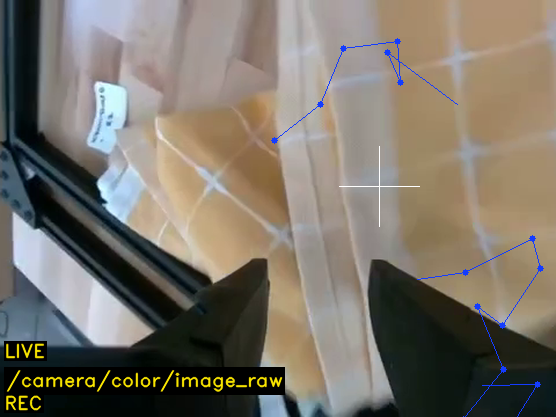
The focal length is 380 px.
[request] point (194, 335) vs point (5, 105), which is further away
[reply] Point (5, 105)
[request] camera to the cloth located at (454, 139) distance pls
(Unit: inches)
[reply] 5.9 inches
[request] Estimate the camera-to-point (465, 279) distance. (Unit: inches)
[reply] 6.0 inches
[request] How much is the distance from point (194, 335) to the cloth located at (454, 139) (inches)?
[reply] 5.1 inches
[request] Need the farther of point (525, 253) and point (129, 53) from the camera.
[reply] Point (129, 53)
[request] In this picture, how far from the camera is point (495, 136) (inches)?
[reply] 5.7 inches
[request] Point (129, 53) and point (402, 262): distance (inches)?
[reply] 8.6 inches
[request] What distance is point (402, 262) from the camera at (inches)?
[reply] 6.0 inches
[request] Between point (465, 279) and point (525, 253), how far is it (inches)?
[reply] 0.9 inches
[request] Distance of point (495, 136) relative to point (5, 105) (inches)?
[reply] 14.7 inches
